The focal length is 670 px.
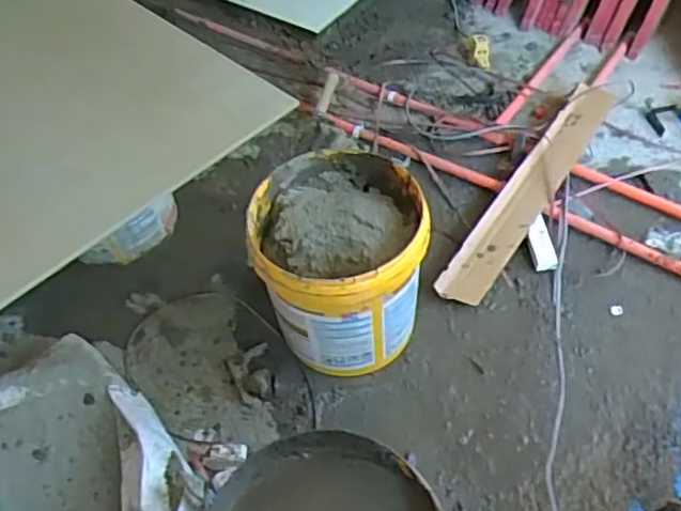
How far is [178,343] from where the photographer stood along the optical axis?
1425 millimetres

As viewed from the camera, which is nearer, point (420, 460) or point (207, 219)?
point (420, 460)

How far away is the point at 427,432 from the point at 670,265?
0.670 meters

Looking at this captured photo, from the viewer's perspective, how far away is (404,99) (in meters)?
1.911

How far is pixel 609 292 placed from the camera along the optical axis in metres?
1.429

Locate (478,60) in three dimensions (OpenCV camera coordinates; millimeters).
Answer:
(416, -588, 2025)

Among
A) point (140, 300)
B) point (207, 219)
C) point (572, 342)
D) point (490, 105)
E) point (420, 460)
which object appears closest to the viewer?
point (420, 460)

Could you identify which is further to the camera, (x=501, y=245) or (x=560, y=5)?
(x=560, y=5)

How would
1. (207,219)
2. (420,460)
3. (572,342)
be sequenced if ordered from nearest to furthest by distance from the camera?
(420,460), (572,342), (207,219)

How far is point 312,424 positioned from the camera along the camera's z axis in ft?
4.239

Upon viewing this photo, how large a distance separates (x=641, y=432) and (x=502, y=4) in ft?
4.960

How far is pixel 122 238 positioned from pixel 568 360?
98.4cm

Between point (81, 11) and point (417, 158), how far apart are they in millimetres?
856

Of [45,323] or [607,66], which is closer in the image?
[45,323]

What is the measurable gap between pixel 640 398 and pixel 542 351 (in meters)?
0.198

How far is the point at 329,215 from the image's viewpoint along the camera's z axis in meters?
1.194

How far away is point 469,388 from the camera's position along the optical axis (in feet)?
4.299

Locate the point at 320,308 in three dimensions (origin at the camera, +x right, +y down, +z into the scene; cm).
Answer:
(-3.4, 8.8, 111.7)

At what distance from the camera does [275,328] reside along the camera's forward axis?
1.417m

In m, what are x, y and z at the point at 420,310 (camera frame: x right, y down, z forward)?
(0.168, 0.116, 1.412)

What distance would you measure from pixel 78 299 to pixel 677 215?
1.401 metres

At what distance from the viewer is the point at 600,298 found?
1421 mm

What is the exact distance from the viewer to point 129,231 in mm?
1498
